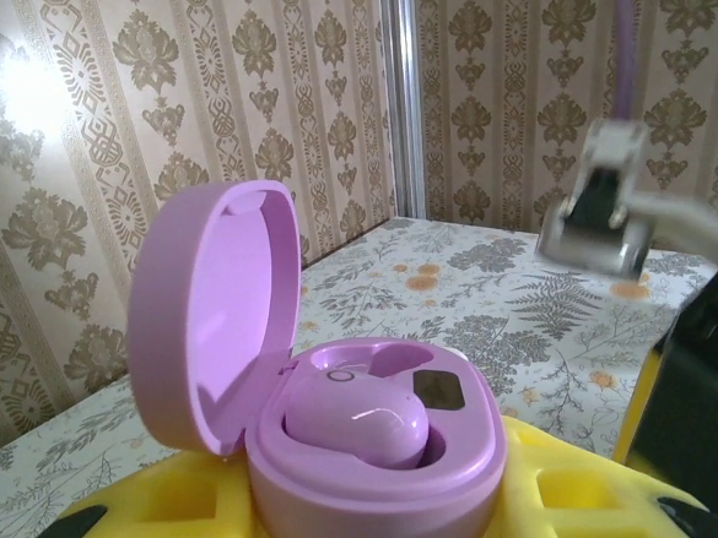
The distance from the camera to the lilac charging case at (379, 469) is 5.9 cm.
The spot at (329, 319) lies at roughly 54.6 cm from the camera.
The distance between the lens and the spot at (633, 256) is 17.4 cm.
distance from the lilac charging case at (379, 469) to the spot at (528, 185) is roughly 75.4 cm
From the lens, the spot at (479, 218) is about 82.4 cm away.
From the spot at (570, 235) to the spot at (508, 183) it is 61.8 cm.
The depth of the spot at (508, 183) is 76.6 cm.
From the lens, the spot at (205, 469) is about 6.9 cm away.
